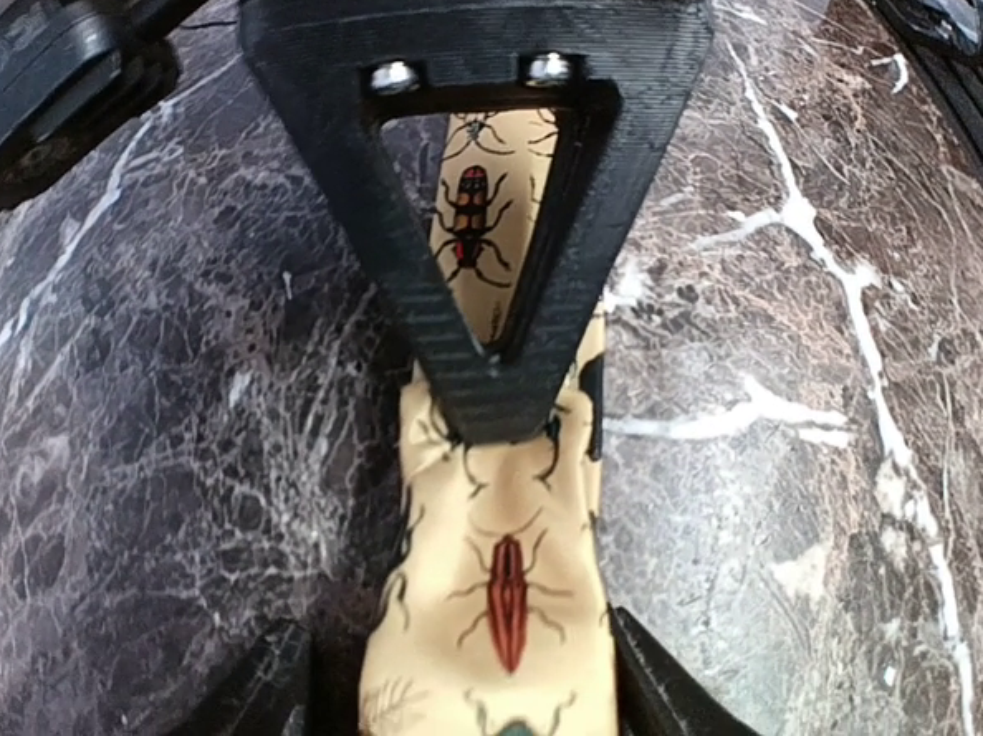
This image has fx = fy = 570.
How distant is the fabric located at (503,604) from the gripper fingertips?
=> about 0.9 inches
